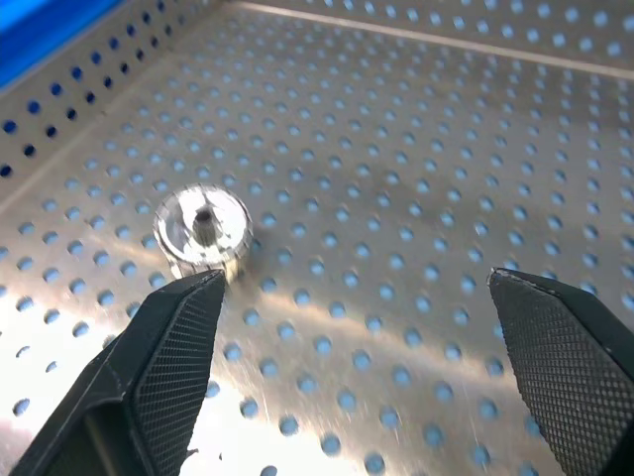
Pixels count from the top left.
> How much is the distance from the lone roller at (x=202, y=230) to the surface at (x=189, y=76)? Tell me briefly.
That's roughly 0.148 metres.
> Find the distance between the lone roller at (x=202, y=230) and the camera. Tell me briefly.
I'd say 0.177 metres.
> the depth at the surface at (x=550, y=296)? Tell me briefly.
The depth is 0.078 metres.
